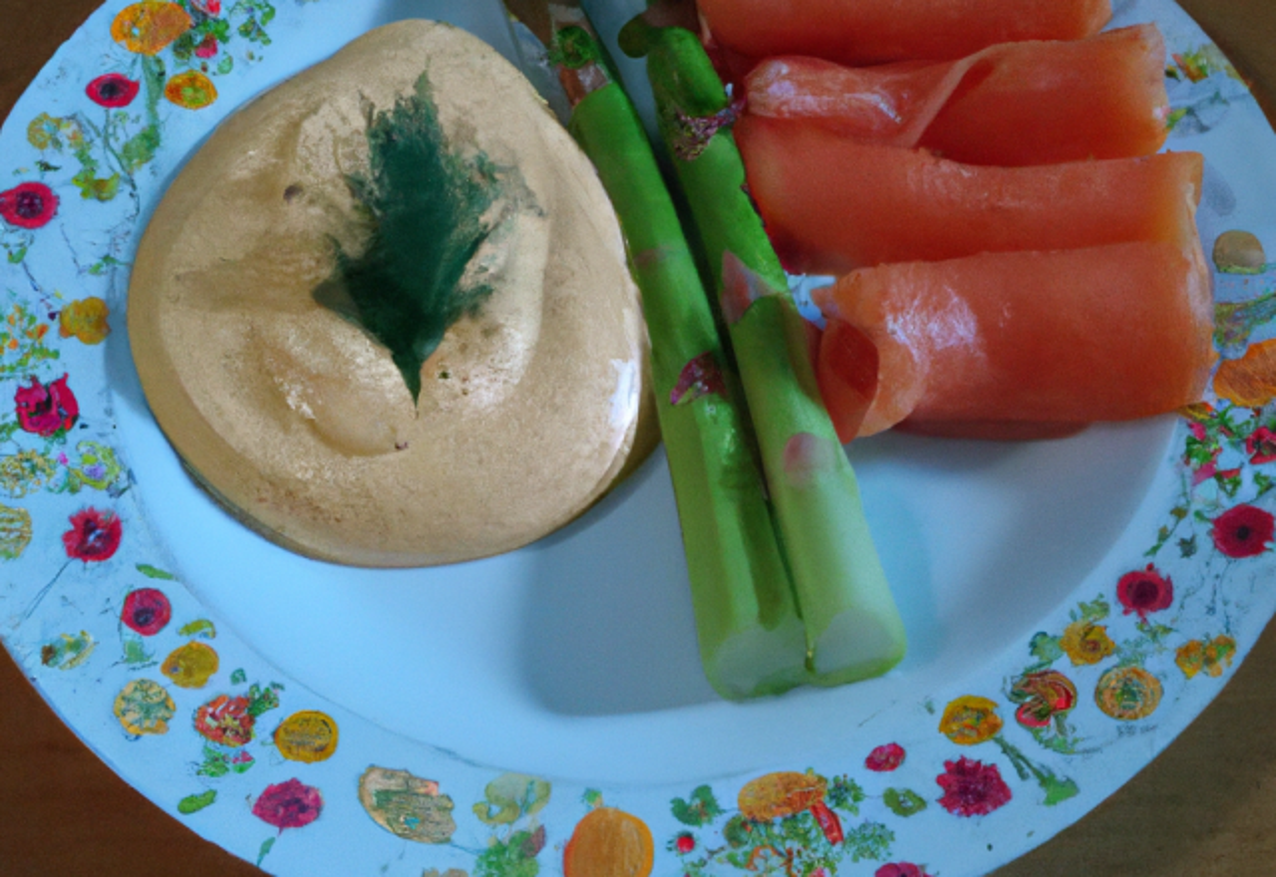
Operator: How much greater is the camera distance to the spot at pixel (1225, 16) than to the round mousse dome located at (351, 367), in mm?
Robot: About 75 mm
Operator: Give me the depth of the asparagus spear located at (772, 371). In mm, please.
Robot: About 232 mm
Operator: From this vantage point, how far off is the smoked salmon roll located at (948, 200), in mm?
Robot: About 244 mm
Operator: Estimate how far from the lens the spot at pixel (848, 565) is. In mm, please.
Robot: About 222 mm
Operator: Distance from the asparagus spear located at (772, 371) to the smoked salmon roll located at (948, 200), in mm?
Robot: About 49 mm
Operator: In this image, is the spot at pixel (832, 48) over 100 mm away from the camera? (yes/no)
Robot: Yes
